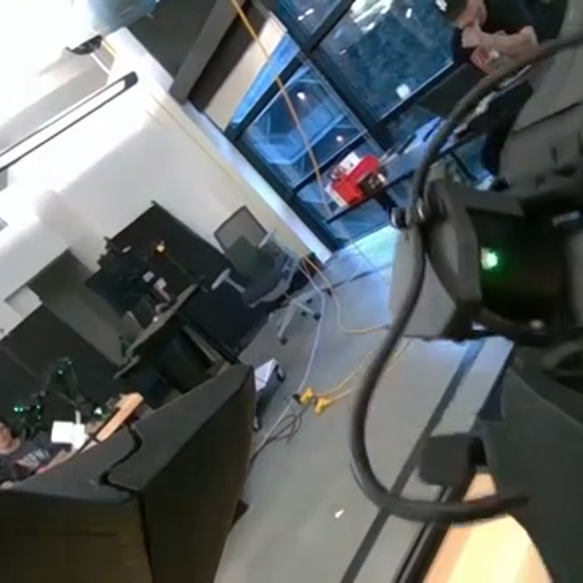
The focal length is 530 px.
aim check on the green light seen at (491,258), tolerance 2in no
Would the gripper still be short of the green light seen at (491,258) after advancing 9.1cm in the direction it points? yes
